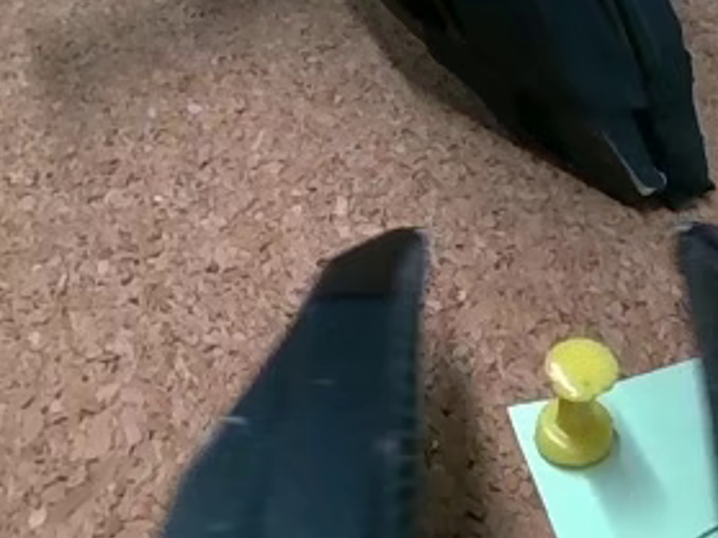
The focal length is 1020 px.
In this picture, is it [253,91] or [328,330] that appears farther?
[253,91]

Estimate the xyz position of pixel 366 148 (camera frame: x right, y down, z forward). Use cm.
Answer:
(0.1, -1.6, 13.6)

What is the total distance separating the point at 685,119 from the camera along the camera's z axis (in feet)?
0.394

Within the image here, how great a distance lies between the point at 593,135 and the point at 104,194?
0.064 m

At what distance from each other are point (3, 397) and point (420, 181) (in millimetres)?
55

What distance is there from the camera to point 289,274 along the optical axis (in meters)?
0.123

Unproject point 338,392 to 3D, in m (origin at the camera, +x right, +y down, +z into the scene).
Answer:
(-0.001, 0.009, 0.074)

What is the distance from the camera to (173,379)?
11.5cm

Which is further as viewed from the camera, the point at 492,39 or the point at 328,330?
the point at 492,39

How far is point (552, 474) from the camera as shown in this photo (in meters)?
0.101

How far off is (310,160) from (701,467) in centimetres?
6.4

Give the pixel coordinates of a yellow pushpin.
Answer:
[575, 405]

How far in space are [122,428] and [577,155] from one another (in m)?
0.062

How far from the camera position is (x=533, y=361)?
0.362ft

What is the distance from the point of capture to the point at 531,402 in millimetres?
107

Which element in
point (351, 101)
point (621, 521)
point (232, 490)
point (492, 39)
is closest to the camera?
point (232, 490)

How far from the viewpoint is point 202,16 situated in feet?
0.529

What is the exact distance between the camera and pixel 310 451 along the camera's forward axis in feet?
0.228
